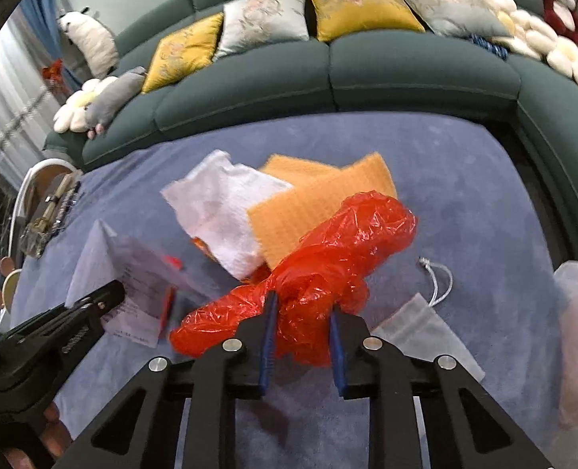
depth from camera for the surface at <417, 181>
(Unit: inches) 9.4 inches
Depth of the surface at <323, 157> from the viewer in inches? 11.6 inches
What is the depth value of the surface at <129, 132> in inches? 34.5 inches
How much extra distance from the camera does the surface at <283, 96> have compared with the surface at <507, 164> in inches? 19.5 inches
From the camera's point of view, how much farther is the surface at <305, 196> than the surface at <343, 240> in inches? 3.0 inches
